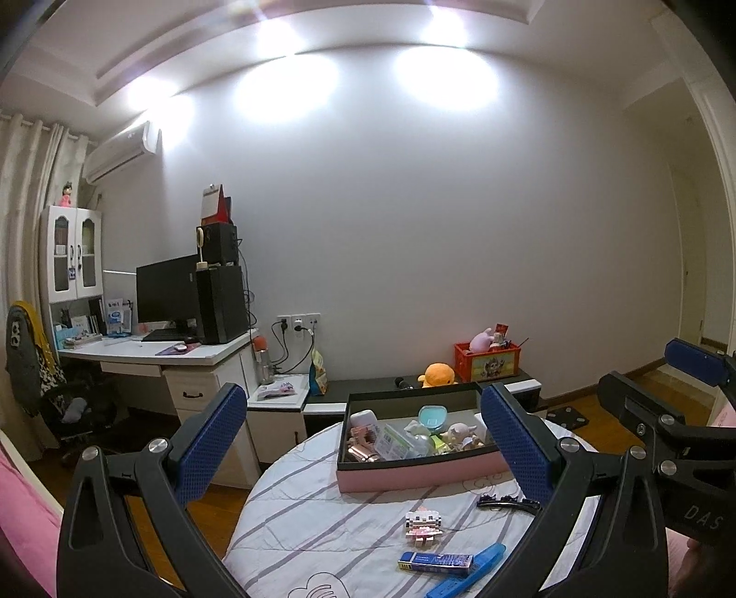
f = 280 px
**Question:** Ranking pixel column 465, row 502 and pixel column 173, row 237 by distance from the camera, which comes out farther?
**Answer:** pixel column 173, row 237

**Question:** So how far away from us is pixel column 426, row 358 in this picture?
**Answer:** 5.0 feet

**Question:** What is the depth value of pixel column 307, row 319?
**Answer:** 5.0 feet

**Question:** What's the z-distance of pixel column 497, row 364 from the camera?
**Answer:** 4.3 feet

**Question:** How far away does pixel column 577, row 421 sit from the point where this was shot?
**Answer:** 4.1 feet

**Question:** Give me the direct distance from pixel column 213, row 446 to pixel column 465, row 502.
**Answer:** 1.2 feet

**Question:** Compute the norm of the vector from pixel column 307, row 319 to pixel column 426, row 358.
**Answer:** 2.2 feet

